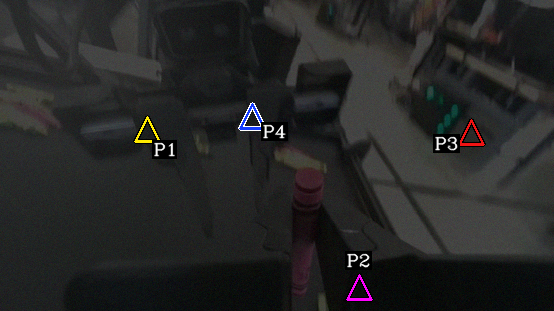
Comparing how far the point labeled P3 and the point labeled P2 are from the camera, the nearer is the point labeled P2.
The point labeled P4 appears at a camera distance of 17 cm.
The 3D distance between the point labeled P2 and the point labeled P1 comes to 15 cm.
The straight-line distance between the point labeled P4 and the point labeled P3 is 366 cm.
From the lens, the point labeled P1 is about 17 cm away.
